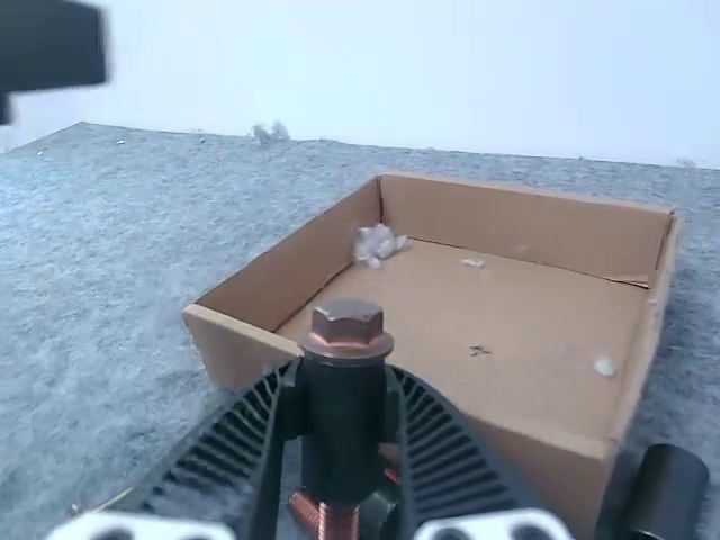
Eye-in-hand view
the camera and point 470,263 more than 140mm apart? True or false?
true

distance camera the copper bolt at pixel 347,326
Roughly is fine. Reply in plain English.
The copper bolt at pixel 347,326 has a depth from the camera of 11cm.

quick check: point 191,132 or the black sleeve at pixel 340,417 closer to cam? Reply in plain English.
In the comparison between point 191,132 and the black sleeve at pixel 340,417, the closer to the camera is the black sleeve at pixel 340,417.

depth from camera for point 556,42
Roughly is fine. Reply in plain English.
The range from the camera to point 556,42 is 35cm.

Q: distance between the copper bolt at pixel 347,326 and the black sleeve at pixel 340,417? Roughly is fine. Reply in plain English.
In the real scene, the copper bolt at pixel 347,326 and the black sleeve at pixel 340,417 are separated by 2cm, point to point.

